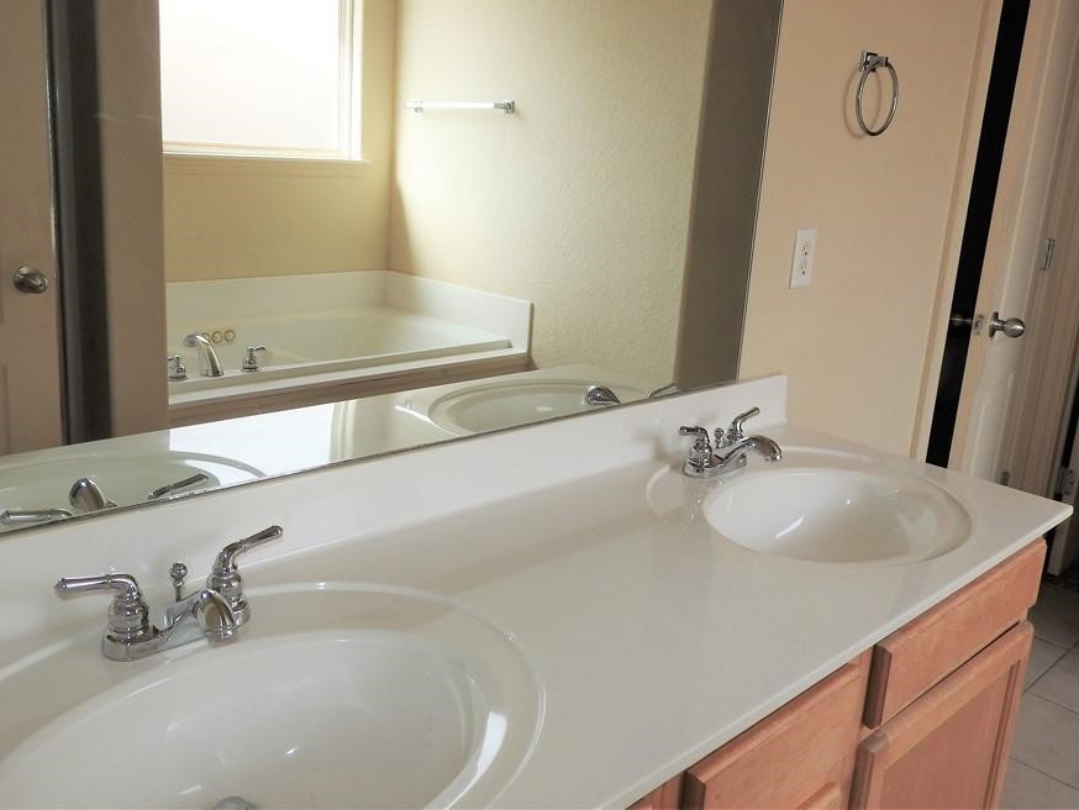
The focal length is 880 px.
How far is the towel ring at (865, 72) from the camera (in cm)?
174.9
